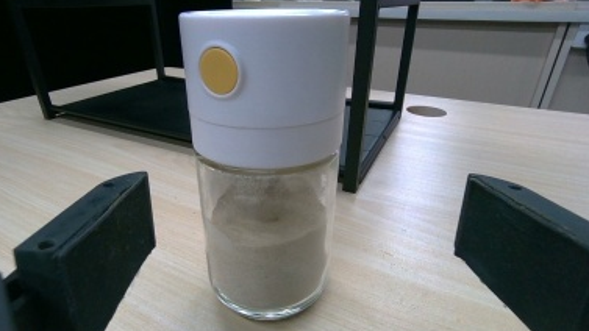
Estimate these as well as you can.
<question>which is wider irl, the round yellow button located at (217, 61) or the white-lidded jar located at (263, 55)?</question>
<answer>the white-lidded jar</answer>
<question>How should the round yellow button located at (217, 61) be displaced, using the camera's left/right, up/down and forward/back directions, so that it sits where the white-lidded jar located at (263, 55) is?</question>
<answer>right by 1.3 cm; up by 0.1 cm; back by 0.4 cm</answer>
